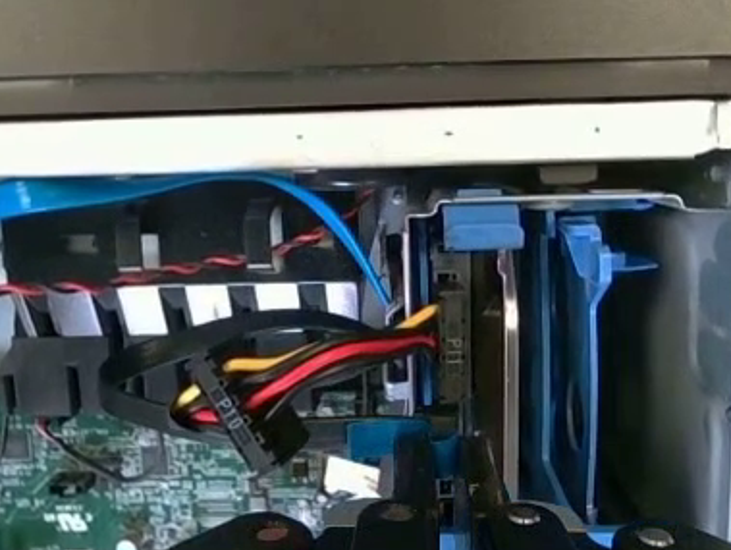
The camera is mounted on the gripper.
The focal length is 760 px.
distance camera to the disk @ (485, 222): 0.158 metres
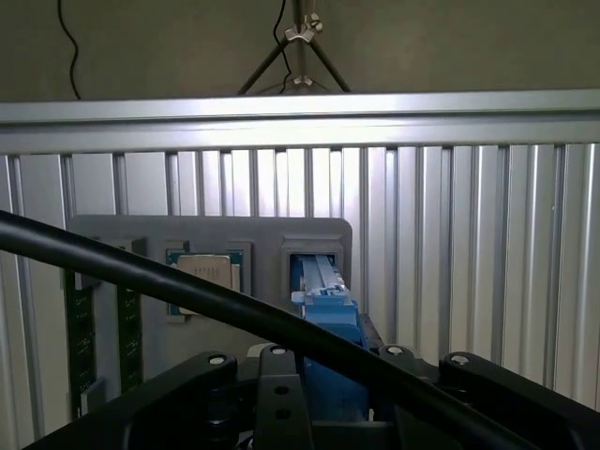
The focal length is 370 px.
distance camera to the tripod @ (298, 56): 0.858 metres
